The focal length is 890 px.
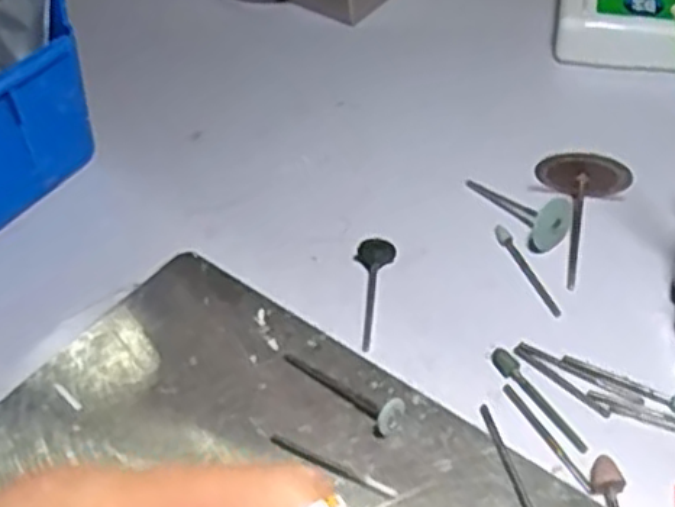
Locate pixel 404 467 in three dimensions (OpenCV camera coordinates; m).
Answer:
(0.021, 0.065, 0.271)

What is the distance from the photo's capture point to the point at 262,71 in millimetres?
402

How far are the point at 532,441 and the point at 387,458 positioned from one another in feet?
0.147

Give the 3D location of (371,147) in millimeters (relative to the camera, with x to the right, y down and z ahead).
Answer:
(14, -45, 371)

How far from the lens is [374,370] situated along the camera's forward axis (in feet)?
0.970

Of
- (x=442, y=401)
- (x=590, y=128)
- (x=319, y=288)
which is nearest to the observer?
(x=442, y=401)

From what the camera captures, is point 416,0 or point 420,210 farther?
point 416,0

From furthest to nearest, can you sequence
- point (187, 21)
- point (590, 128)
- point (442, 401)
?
point (187, 21) → point (590, 128) → point (442, 401)

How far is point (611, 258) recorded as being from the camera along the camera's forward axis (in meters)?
0.316

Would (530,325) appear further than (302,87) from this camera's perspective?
No

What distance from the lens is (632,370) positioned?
286 millimetres

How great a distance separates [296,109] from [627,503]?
0.212 meters

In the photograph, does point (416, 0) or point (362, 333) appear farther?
point (416, 0)

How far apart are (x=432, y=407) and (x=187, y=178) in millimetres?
144

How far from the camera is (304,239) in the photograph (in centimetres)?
33.9

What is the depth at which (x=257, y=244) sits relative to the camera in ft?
1.114

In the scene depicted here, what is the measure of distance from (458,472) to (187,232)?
0.142 m

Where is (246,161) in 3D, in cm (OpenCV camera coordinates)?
(-3.7, -3.8, 37.0)

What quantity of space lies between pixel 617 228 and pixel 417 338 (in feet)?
0.290

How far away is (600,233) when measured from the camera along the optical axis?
1.061ft

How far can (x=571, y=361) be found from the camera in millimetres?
291

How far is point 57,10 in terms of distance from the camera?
1.071 ft

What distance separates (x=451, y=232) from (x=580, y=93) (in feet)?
0.338
